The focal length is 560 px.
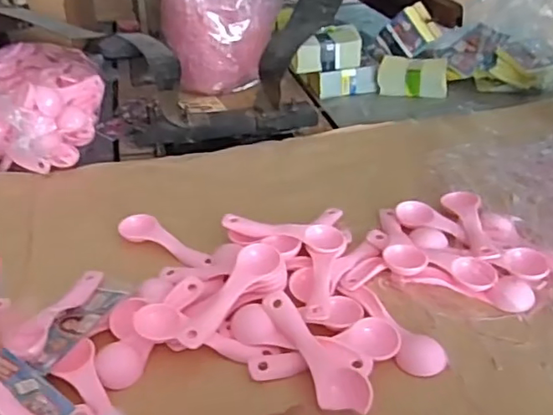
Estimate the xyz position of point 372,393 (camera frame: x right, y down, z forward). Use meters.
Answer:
(0.064, 0.125, 0.379)

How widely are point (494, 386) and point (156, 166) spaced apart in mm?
420

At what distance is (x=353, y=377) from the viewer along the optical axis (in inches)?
15.30

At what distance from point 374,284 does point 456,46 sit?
51.2cm

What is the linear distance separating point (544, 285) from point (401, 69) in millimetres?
434

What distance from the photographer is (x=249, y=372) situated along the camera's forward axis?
410 mm

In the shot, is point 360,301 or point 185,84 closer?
point 360,301

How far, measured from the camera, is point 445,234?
1.702 ft

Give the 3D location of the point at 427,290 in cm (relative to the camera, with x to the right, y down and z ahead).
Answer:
(12.5, 6.9, 47.0)

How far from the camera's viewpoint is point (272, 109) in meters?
0.743

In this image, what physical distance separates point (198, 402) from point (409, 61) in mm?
591

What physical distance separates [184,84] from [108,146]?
0.527 ft

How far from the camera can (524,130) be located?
0.701 m

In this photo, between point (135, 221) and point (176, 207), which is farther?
point (176, 207)

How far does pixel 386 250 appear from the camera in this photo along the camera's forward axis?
0.490 meters

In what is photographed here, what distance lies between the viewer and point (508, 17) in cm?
82.9

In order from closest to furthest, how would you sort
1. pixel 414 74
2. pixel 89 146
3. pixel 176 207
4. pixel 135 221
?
pixel 135 221 → pixel 176 207 → pixel 89 146 → pixel 414 74

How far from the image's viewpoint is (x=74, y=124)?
66.0cm

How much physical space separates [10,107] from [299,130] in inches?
13.64

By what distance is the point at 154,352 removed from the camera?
431mm

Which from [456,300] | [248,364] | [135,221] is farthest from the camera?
[135,221]

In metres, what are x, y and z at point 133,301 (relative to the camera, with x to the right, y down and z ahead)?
(-0.117, 0.077, 0.454)
